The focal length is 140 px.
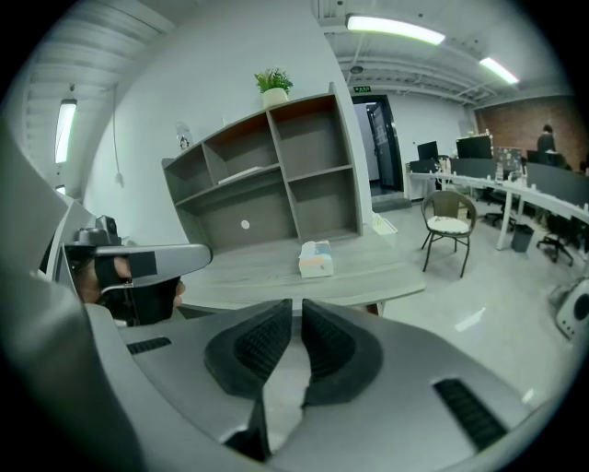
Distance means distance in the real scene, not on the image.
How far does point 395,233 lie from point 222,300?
105.2 cm

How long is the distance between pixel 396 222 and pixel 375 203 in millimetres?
850

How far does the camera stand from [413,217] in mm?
2090

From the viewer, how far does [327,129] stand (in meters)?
0.497

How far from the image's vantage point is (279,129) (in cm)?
51.7

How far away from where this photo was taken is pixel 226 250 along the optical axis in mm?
744

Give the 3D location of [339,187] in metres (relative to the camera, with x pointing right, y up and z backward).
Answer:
(0.190, 0.205, -0.585)

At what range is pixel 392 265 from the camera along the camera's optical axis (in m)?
0.327

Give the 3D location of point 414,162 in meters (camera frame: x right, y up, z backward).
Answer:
(2.364, 1.421, -2.097)

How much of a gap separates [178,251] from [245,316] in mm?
77

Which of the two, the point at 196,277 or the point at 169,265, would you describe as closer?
the point at 169,265

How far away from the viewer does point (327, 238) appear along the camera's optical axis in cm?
58.6

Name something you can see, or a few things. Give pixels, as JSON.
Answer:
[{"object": "chair", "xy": [448, 225]}]

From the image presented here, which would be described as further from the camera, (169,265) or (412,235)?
(412,235)

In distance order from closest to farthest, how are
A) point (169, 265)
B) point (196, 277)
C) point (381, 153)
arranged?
point (169, 265) < point (196, 277) < point (381, 153)

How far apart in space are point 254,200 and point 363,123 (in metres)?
4.025

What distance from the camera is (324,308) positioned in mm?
88

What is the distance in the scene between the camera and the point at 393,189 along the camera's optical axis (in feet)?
9.583
